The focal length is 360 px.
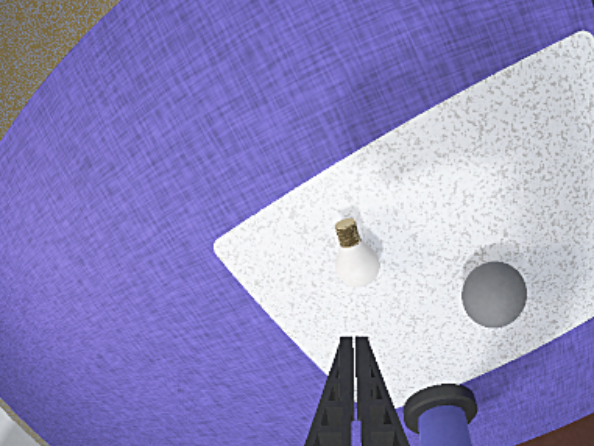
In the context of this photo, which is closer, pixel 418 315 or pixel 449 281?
pixel 449 281

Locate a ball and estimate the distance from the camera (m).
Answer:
(495, 295), 0.233 m

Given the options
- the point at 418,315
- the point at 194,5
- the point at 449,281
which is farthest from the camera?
the point at 418,315

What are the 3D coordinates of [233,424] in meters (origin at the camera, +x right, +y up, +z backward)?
(-0.101, -0.285, -0.449)

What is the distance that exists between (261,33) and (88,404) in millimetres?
665

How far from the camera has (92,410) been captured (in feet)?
1.76

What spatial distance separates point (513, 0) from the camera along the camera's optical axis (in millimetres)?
186

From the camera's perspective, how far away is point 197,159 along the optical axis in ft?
0.93

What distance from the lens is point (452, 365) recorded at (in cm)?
33.4

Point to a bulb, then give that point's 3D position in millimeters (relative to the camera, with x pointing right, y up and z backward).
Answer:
[354, 256], at (43, -25, -262)

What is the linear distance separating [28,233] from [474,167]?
497 mm

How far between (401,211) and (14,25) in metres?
1.47

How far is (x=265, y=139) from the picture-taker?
26.7cm

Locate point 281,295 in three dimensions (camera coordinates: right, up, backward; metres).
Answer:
(-0.015, -0.067, -0.327)

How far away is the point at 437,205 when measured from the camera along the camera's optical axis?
0.26 metres

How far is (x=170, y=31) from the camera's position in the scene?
242 millimetres

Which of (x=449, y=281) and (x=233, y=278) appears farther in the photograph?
(x=233, y=278)

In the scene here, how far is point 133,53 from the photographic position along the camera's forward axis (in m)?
0.25

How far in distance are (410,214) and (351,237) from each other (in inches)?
2.09
